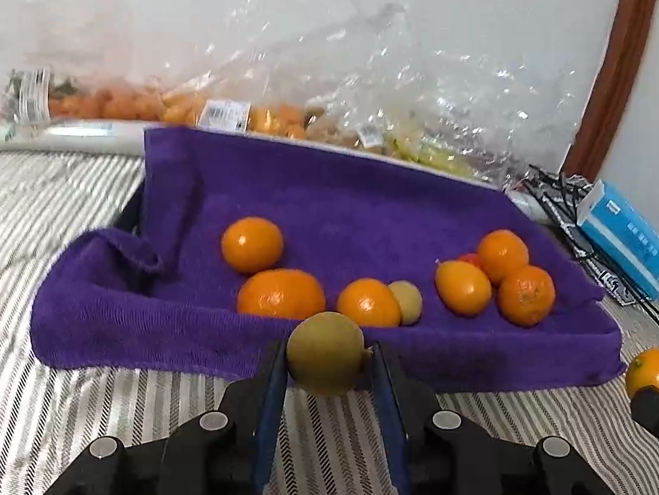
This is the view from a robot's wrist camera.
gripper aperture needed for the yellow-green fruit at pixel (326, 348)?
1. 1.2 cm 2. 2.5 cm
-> 2. 2.5 cm
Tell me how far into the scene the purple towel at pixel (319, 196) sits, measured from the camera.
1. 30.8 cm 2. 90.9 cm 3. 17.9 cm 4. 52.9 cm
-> 1. 30.8 cm
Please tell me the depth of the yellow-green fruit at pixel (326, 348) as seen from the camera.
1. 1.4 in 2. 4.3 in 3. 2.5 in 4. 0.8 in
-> 2. 4.3 in
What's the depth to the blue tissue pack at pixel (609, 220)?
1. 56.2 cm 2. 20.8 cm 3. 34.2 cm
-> 3. 34.2 cm
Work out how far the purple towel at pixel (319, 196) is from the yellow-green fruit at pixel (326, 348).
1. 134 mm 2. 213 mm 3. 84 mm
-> 2. 213 mm
